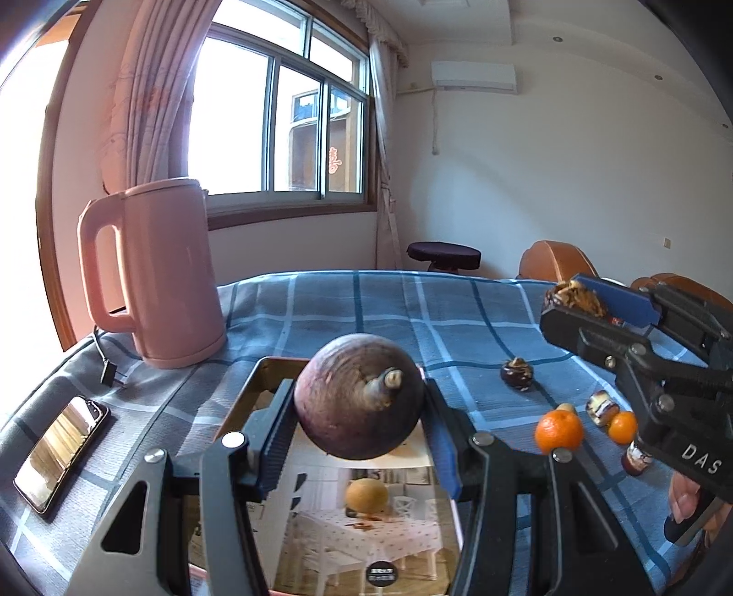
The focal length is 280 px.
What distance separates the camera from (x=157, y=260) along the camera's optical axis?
0.259 meters

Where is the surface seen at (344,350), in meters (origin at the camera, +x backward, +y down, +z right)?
(-0.099, 0.013, -0.005)

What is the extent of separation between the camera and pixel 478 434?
3.00 inches

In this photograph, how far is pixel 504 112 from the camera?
5.766 ft

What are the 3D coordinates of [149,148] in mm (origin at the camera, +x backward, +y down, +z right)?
(-591, -531, -670)

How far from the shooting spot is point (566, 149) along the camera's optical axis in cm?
161.2

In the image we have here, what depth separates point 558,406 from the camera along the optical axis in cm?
24.0

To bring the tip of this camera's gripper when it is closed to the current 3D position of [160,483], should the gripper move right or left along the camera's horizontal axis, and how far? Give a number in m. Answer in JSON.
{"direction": "left", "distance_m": 0.053}

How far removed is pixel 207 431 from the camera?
20.9 cm

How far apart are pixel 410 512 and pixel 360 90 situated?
2578 mm

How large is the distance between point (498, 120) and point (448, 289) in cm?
241.9

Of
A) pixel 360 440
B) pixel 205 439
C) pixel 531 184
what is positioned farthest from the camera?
pixel 531 184

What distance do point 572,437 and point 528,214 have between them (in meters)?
2.476

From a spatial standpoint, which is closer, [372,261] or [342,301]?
[342,301]

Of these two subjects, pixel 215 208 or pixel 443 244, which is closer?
pixel 215 208

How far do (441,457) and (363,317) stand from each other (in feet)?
1.095

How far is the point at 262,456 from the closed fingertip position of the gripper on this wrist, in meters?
0.066

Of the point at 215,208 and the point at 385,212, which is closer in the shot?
the point at 215,208

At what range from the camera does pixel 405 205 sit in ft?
8.293

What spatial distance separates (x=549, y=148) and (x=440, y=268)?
1551 millimetres

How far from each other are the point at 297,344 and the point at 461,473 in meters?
0.311

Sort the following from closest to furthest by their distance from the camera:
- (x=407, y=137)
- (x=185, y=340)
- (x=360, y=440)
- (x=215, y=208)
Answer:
(x=360, y=440) < (x=185, y=340) < (x=215, y=208) < (x=407, y=137)

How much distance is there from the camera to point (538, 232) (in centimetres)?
202.7

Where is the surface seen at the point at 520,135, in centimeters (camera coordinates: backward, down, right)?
(-177.9, -156.8, 142.2)

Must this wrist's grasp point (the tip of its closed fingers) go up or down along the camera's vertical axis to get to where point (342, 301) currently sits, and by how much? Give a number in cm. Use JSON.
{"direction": "up", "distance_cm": 5.4}

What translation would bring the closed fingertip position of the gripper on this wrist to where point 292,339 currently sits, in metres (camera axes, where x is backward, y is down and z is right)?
(-0.237, 0.000, -0.088)

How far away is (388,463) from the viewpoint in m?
0.194
